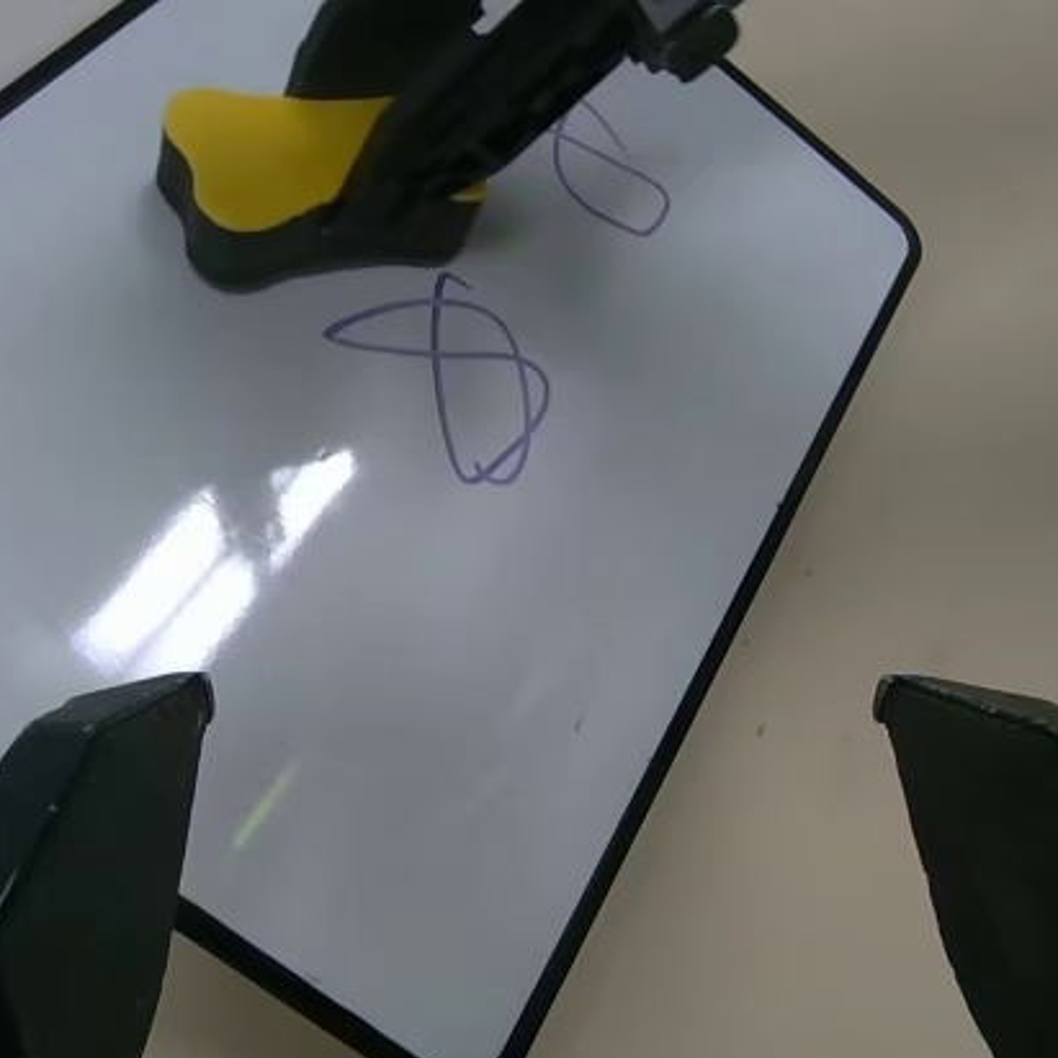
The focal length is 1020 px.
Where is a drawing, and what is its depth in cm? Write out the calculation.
Pixel: (503, 469)
Endpoints: (390, 303), (529, 448)
Size in pixels = √((529 - 390)² + (448 - 303)²) = 201 px
True size ≈ 4.4 cm
Depth = focal length · true size / size in pixels = 1020 · 4.4 / 201 = 22.3 cm
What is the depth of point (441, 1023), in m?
0.181
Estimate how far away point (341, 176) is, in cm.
19.9
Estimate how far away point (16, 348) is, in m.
0.188
